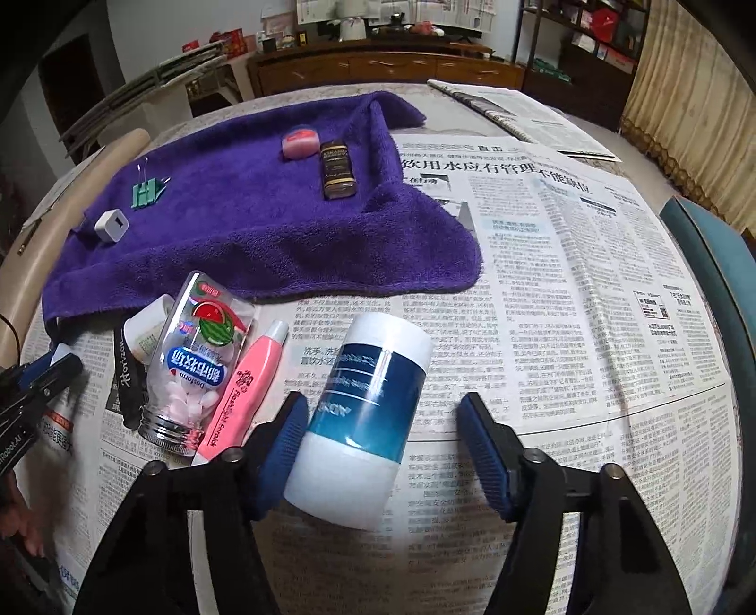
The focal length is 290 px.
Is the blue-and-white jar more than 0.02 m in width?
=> yes
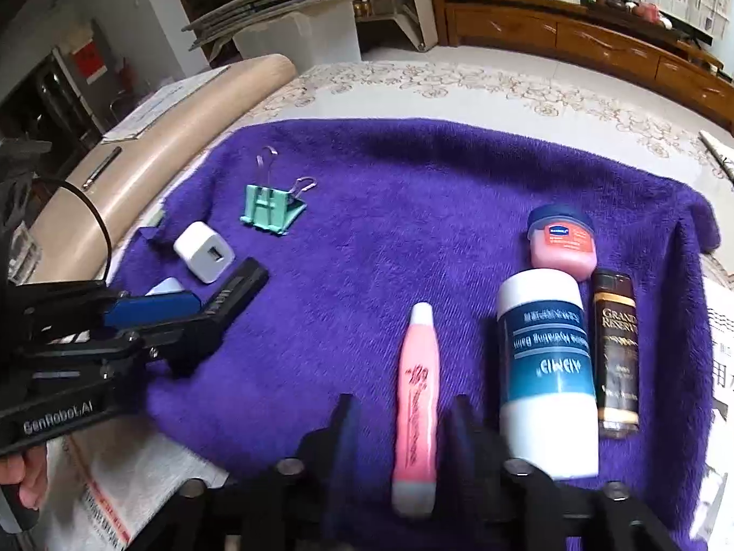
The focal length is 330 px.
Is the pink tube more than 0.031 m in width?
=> no
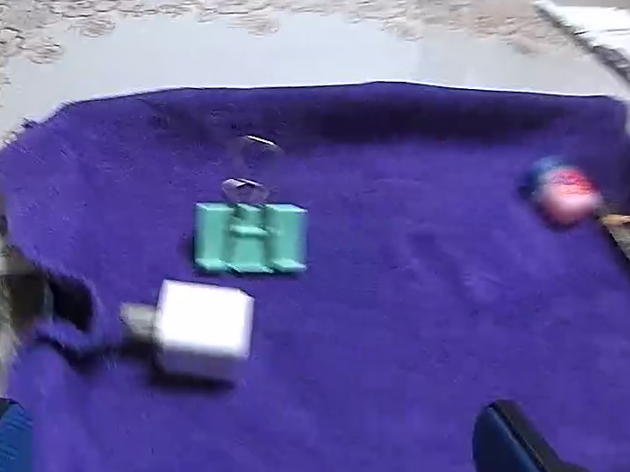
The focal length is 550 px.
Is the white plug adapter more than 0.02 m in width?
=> yes
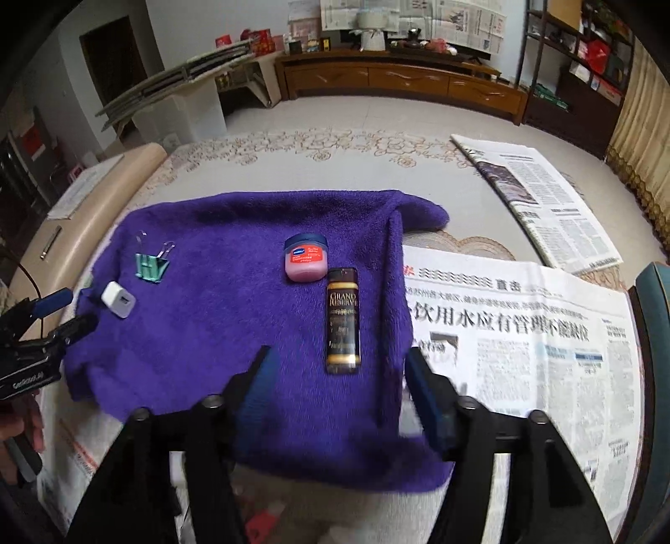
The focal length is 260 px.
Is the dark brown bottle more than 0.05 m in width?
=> no
